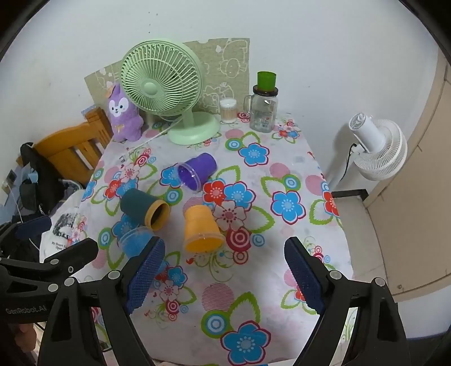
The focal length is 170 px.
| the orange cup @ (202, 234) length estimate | 8.8 cm. |
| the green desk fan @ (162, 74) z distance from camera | 27.5 cm. |
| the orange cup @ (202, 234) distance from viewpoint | 26.2 cm. |
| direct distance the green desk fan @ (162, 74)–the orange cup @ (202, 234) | 31.8 cm. |
